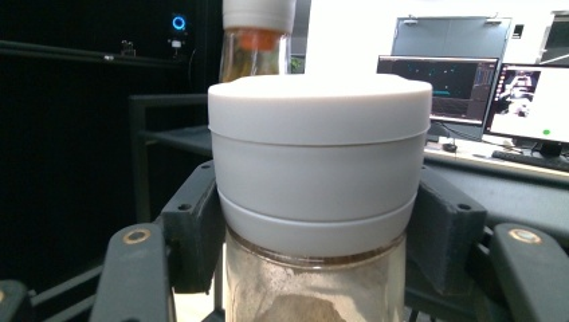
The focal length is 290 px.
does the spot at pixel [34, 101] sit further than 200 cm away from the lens no
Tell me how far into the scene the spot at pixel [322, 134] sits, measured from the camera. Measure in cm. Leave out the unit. 6.0
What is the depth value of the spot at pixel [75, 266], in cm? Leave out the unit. 125.5
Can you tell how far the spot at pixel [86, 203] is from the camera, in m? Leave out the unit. 1.243
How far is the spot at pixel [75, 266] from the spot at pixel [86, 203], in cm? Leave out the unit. 28.1
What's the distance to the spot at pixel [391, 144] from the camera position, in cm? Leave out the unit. 6.4
